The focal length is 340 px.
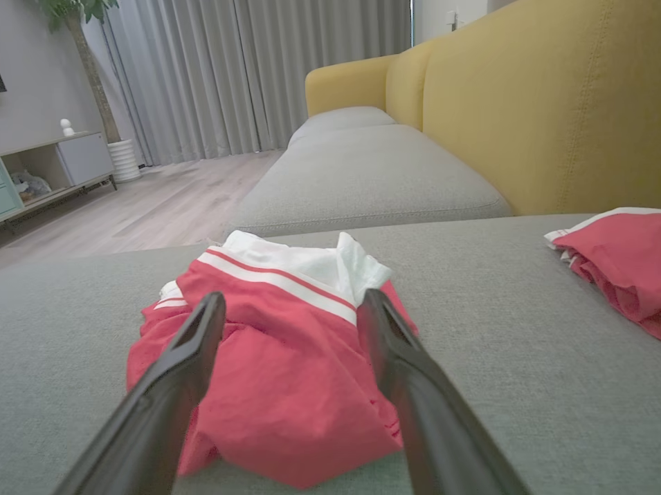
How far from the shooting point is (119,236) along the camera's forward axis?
1713 millimetres

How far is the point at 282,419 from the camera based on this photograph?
0.516 feet

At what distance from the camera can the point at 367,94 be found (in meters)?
2.67

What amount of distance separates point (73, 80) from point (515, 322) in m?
3.81

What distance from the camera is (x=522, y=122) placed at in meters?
0.67

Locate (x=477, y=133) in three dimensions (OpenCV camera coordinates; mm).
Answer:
(352, -274, 894)

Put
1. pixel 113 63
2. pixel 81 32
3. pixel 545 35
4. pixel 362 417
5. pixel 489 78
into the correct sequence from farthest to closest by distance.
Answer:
pixel 113 63 → pixel 81 32 → pixel 489 78 → pixel 545 35 → pixel 362 417

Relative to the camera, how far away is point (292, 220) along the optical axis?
2.169 ft

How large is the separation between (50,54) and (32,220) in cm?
143.9

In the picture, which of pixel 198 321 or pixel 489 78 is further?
pixel 489 78

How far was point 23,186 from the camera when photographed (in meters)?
2.07

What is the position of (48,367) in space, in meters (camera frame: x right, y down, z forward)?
(-0.238, 0.101, 0.253)

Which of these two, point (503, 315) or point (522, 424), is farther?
point (503, 315)

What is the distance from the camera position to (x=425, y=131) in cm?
149.5

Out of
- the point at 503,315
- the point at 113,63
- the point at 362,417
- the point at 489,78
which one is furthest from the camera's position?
the point at 113,63

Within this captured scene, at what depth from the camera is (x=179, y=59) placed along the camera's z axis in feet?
11.00

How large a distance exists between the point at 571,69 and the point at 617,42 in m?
0.06

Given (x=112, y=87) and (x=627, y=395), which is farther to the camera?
(x=112, y=87)

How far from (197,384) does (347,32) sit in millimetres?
3772

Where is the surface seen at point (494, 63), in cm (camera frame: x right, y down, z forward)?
(34.9, -39.3, 79.8)

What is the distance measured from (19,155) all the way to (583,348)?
321.4 centimetres

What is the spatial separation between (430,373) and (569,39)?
0.66 m

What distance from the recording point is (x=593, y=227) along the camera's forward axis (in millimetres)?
333
